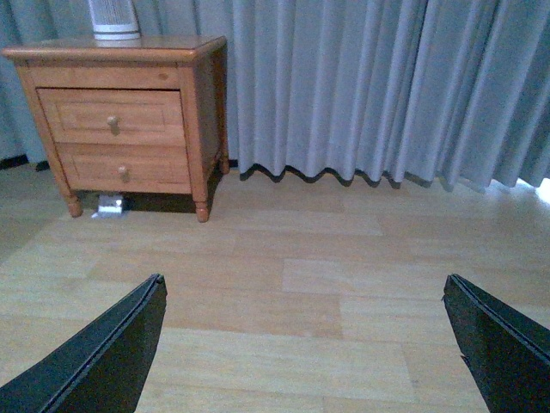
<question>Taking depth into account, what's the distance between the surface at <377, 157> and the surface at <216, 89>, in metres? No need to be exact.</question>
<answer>0.56 m</answer>
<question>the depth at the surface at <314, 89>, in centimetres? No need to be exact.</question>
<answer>106 cm</answer>
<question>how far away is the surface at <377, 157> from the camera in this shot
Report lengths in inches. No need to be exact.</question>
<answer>44 in</answer>
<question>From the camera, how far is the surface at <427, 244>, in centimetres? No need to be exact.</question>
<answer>101 cm</answer>
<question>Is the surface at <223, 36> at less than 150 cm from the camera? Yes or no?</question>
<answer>yes</answer>
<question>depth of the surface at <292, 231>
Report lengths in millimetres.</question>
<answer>1058 mm</answer>
